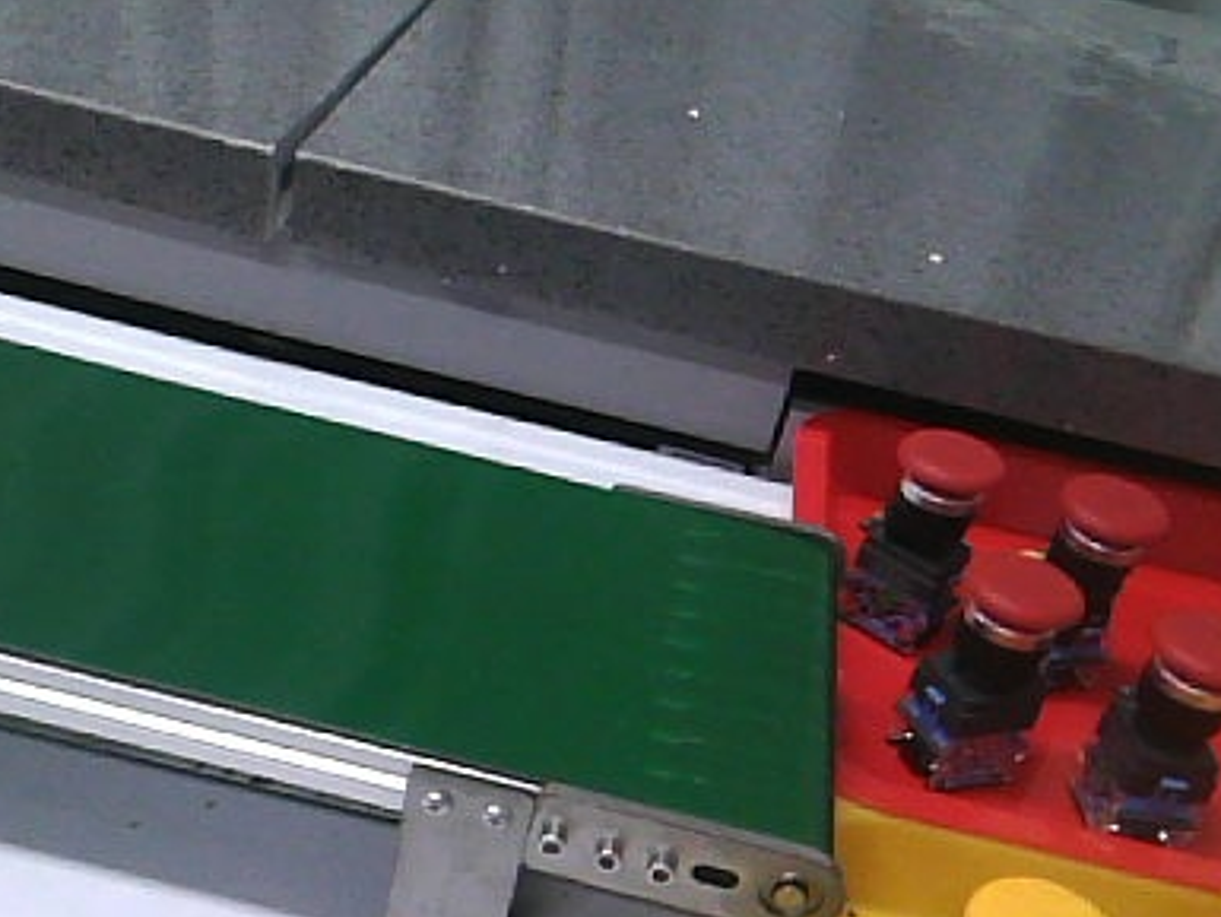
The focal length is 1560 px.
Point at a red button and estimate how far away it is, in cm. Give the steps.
Position in the image: (953, 464)
Opposite edges: (897, 453), (1003, 474)
Apparent size = √((1003 − 897)² + (474 − 453)²) = 108 px
Physical size ≈ 3.7 cm
Distance from the camera = focal length × physical size / apparent size = 1560 × 3.7 / 108 = 53.4 cm
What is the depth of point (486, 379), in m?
0.684
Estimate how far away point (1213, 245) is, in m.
0.713
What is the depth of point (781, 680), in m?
0.445
